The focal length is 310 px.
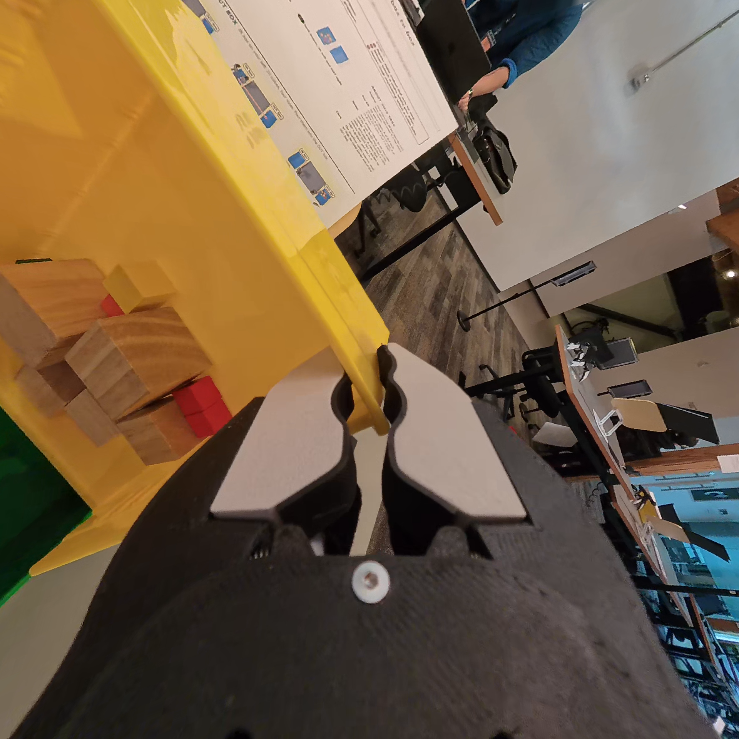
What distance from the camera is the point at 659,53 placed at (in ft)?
9.200

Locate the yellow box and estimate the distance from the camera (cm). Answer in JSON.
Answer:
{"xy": [160, 192], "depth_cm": 18.1}

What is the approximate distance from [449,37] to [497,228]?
3.222 meters

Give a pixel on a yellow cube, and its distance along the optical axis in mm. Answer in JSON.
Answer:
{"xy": [137, 281], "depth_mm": 192}

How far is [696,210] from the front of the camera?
4.881 metres

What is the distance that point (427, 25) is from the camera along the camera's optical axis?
4.105ft

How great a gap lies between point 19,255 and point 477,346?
353.8 centimetres

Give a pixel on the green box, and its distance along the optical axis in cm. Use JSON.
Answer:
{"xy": [28, 512], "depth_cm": 31.0}

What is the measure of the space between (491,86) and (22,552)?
2.309m

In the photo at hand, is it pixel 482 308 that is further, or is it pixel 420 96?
pixel 482 308

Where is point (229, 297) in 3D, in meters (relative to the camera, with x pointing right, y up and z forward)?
(-0.091, 0.047, 0.201)

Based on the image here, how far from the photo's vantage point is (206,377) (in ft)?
0.747

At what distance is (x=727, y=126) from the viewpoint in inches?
116.70

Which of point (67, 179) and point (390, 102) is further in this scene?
point (390, 102)

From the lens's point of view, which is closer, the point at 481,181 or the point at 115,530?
the point at 115,530

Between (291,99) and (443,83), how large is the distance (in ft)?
4.817

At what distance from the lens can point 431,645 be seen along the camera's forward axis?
0.141 feet

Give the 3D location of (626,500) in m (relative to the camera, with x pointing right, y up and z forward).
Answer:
(2.205, -1.120, 2.657)

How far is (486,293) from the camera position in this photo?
4326mm

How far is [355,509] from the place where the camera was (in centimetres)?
59.8
